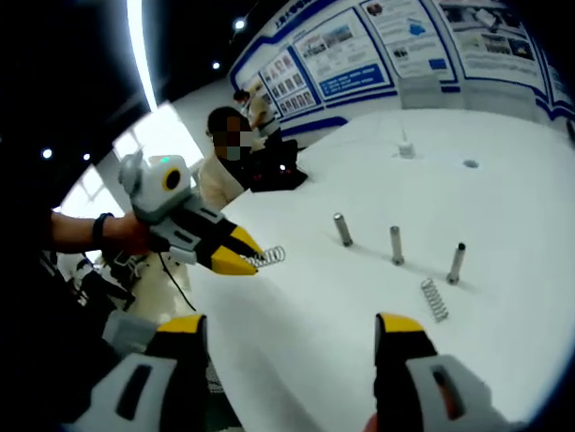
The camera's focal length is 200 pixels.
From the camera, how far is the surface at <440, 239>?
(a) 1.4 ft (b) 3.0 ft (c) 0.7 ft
(c) 0.7 ft
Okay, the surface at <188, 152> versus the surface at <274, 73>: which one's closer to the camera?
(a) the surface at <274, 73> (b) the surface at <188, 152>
(a) the surface at <274, 73>
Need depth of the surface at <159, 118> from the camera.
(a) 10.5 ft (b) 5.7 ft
(a) 10.5 ft
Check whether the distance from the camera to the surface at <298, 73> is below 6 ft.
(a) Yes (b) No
(b) No
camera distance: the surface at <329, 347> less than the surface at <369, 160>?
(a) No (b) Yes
(b) Yes
